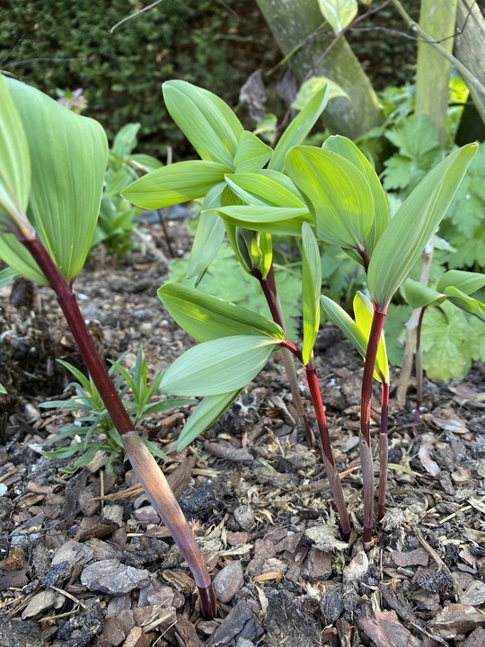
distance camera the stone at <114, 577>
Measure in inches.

21 inches.

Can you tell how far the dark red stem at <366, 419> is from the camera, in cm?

50 centimetres.

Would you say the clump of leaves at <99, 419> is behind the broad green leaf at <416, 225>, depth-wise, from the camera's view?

Yep.

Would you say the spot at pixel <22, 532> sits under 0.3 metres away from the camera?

Nope.

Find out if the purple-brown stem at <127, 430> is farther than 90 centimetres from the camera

Nope.

